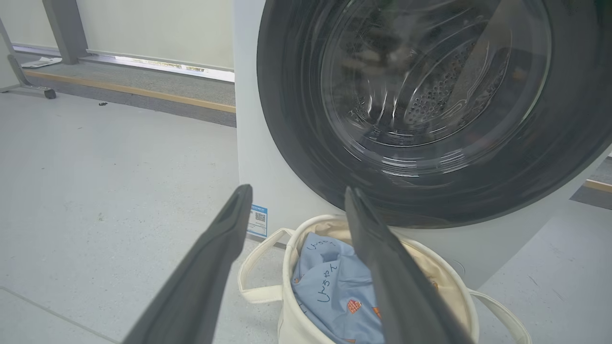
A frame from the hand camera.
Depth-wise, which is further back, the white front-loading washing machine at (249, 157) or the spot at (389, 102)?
white front-loading washing machine at (249, 157)
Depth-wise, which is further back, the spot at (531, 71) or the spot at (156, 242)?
spot at (156, 242)
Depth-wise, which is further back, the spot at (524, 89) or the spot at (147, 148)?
spot at (147, 148)
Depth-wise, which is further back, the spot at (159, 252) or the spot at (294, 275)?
spot at (159, 252)
